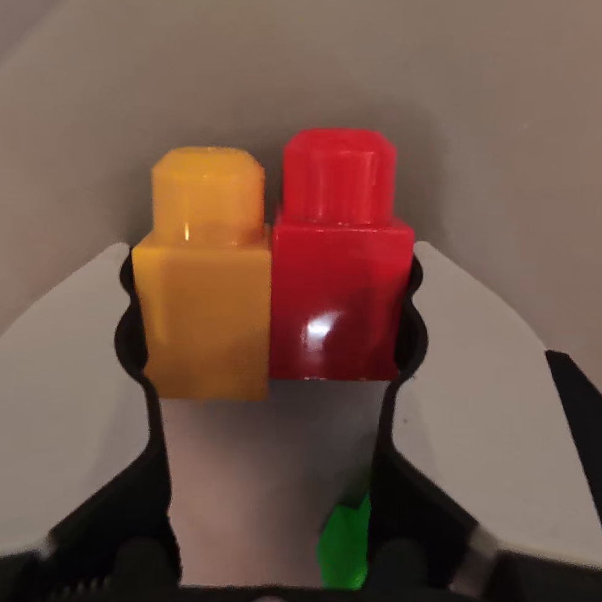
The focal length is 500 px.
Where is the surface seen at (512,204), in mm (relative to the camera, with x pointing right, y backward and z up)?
(58, -142, 28)

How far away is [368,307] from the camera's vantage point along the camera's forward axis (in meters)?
0.12

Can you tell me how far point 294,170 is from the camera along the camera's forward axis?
111 millimetres

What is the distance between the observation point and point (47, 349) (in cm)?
8.8

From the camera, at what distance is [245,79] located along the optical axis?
0.13 m

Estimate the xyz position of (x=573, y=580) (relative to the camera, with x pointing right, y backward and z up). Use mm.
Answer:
(30, -60, -31)

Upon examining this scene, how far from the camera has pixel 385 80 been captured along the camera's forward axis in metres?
0.13

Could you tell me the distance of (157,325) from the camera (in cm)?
11.4

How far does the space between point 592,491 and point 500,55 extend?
0.348 feet

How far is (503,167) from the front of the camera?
0.14 m

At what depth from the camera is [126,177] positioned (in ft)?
0.44

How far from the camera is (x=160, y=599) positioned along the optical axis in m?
0.05

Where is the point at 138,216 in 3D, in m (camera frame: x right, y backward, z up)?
(-0.046, -0.137, 0.024)
